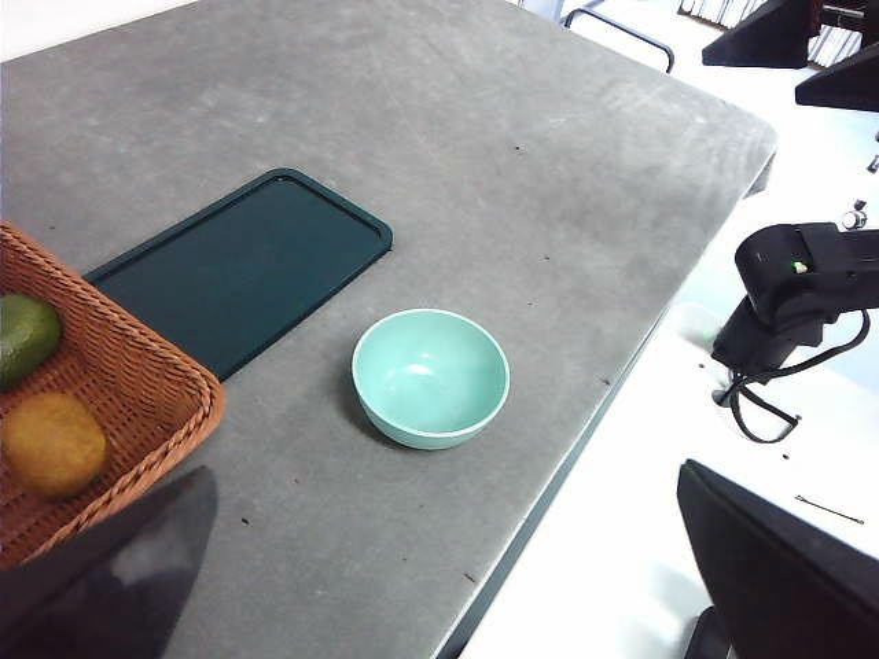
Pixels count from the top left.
| remaining stroke from the jaw tips to the green fruit at column 29, row 321 | 309 mm. |
| the basket at column 154, row 401 lateral offset from jaws | Left: 212 mm. |
| the basket at column 154, row 401 along-axis distance ahead of gripper | 297 mm. |
| the bowl at column 431, row 374 distance (gripper tips) | 397 mm. |
